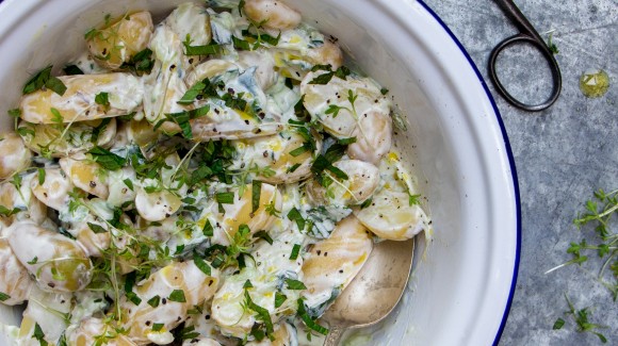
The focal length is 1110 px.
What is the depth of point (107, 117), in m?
0.508
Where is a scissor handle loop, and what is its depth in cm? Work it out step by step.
Position in the image: (546, 55)
Edge pixels: (501, 42), (552, 103)
Size in pixels = sqrt((552 - 501)^2 + (103 - 42)^2) = 80 px
Actual size: about 4.2 cm
Depth = focal length * actual size / size in pixels = 1110 * 4.2 / 80 = 58.3 cm
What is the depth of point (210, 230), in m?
0.509
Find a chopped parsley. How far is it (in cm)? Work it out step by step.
Position in the image: (45, 82)
Edge pixels: (26, 83), (65, 85)
Size in pixels = sqrt((65 - 26)^2 + (85 - 83)^2) = 39 px
Actual size: about 1.8 cm
Depth = focal length * actual size / size in pixels = 1110 * 1.8 / 39 = 51.2 cm
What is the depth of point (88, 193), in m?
0.509
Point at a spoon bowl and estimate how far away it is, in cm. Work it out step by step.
Position in the image: (372, 290)
Edge pixels: (324, 345), (413, 240)
Size in pixels = sqrt((413 - 324)^2 + (345 - 240)^2) = 138 px
Actual size: about 6.8 cm
Depth = focal length * actual size / size in pixels = 1110 * 6.8 / 138 = 54.7 cm
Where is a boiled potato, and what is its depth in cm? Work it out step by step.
Position in the image: (83, 99)
Edge pixels: (21, 110), (143, 88)
Size in pixels = sqrt((143 - 21)^2 + (110 - 88)^2) = 124 px
Actual size: about 5.5 cm
Depth = focal length * actual size / size in pixels = 1110 * 5.5 / 124 = 49.2 cm
